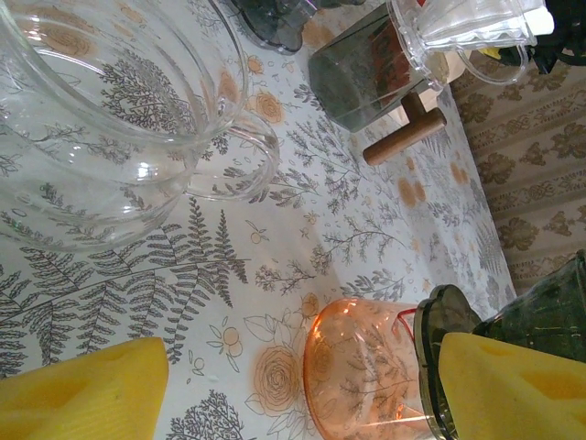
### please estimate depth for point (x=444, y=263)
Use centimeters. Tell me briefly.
The estimated depth of point (x=444, y=263) from the camera is 45.9 centimeters.

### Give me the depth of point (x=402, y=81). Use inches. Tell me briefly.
The estimated depth of point (x=402, y=81) from the camera is 12.3 inches.

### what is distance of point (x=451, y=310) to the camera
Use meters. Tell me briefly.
Point (x=451, y=310) sits 0.209 meters from the camera.

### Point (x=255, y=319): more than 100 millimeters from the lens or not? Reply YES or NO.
YES

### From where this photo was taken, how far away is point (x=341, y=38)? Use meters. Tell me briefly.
Relative to the camera, point (x=341, y=38) sits at a depth of 0.335 meters.

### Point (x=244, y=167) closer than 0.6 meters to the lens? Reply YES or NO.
YES

